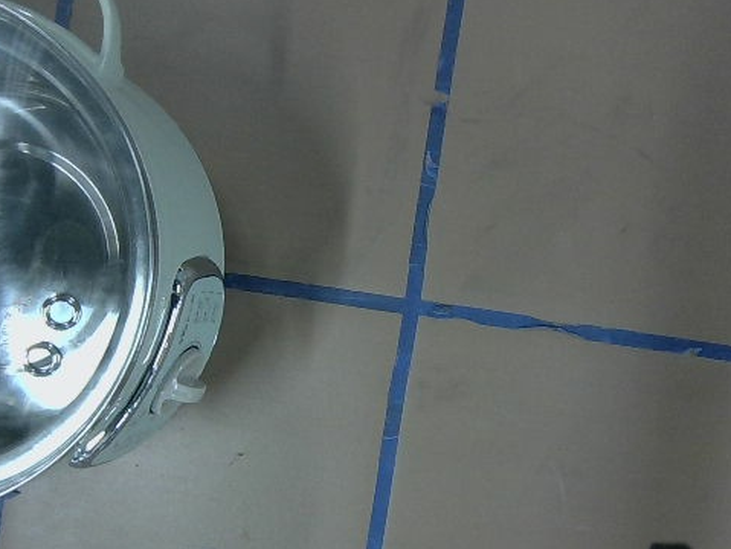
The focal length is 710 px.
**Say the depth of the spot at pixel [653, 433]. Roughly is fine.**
~17 inches.

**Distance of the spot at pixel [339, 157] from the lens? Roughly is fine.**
~18 inches.

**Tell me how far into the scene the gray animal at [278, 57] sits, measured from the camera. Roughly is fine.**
I can't find the gray animal in this picture.

